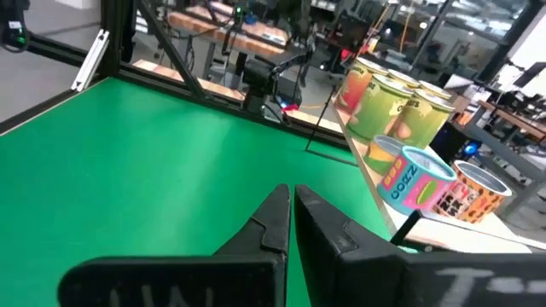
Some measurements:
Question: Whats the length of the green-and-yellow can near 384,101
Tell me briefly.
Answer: The longest measurement of the green-and-yellow can near 384,101 is around 4.0 inches.

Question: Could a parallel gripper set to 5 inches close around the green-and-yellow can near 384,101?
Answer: yes

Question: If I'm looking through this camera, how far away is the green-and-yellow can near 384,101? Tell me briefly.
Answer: The estimated depth of the green-and-yellow can near 384,101 from the camera is 15.7 inches.

